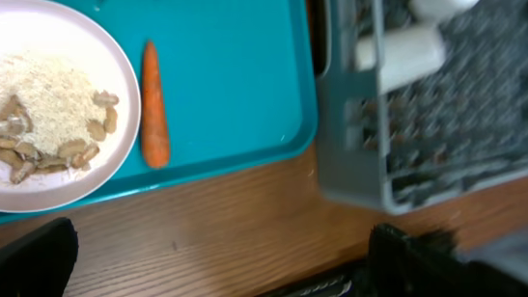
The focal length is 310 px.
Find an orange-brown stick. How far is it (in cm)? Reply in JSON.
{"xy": [155, 136], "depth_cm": 31.3}
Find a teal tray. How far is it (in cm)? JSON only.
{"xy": [221, 18], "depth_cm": 36.9}
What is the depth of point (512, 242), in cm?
63.7
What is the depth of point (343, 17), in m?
0.378
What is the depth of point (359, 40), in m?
0.369
